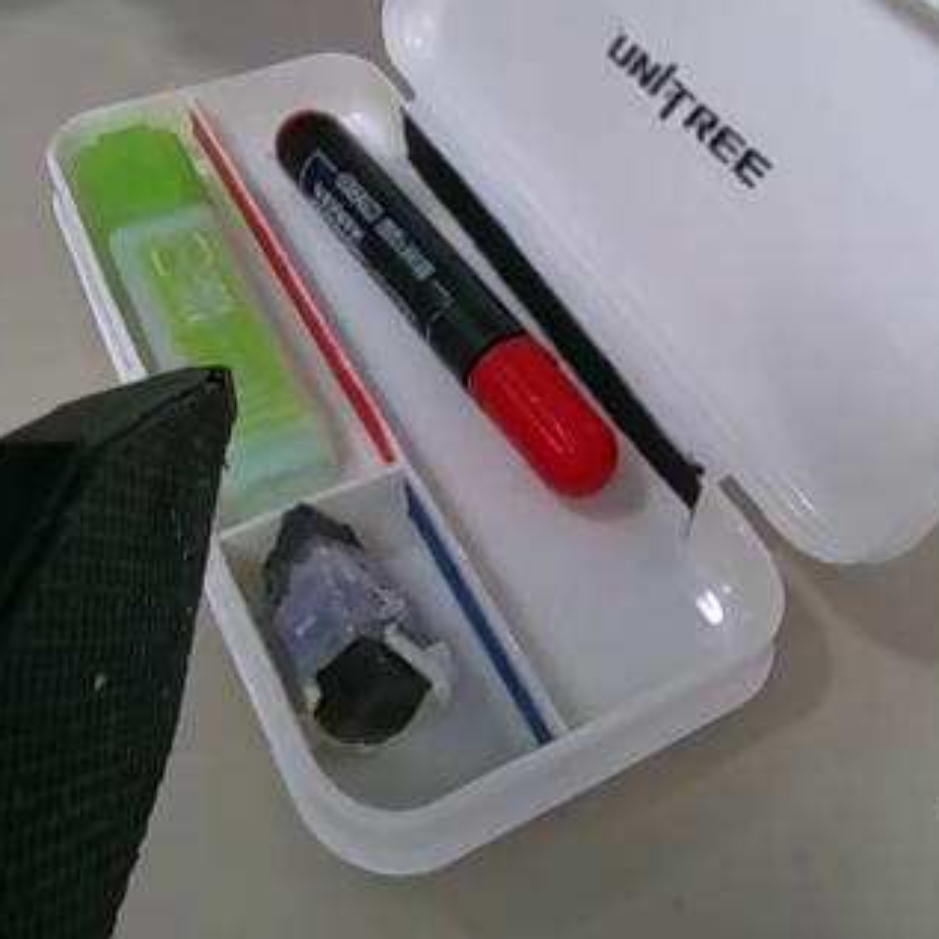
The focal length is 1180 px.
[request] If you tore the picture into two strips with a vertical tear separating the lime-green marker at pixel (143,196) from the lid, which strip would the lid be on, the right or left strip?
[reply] right
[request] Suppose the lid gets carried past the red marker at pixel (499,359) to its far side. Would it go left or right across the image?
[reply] left
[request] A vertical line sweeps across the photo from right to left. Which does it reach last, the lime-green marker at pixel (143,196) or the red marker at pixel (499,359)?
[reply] the lime-green marker
